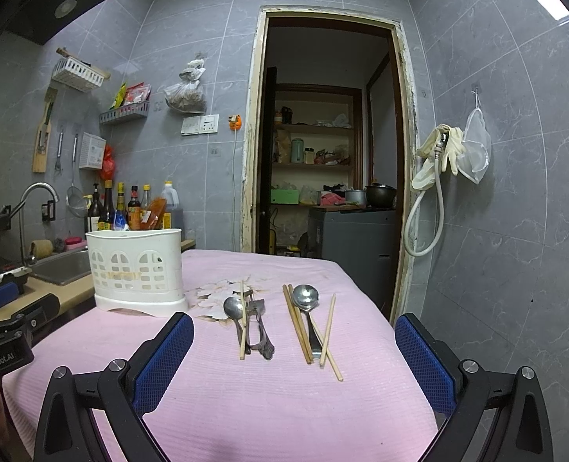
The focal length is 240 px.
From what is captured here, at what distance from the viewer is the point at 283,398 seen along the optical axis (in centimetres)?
17.9

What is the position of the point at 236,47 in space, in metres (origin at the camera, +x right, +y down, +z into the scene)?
(-0.236, -0.886, 0.890)

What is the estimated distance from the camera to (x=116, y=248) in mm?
298

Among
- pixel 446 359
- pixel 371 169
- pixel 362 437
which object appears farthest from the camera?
pixel 371 169

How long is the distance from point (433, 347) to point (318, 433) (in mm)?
136

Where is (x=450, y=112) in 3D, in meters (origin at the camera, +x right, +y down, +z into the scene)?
(0.696, -0.520, 0.753)

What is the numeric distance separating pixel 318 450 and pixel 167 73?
1380 millimetres

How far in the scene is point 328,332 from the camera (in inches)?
11.56

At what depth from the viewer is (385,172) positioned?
1662 mm

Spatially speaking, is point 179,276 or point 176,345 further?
point 179,276

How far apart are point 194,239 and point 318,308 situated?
2.541 feet

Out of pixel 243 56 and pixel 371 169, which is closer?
pixel 243 56

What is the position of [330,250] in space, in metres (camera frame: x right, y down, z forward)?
(0.262, 0.111, 1.351)

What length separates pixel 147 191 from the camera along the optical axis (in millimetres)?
956

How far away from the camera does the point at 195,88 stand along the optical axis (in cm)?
84.4

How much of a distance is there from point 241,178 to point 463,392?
0.992 metres

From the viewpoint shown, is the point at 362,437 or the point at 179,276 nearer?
the point at 362,437

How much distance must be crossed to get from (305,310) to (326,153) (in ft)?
6.879

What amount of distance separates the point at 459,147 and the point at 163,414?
981mm

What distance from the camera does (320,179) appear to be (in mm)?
2269

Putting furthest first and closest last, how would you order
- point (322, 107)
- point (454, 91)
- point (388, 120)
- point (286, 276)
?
point (322, 107) → point (388, 120) → point (454, 91) → point (286, 276)

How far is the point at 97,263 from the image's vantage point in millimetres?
303

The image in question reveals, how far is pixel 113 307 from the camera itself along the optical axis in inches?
12.07
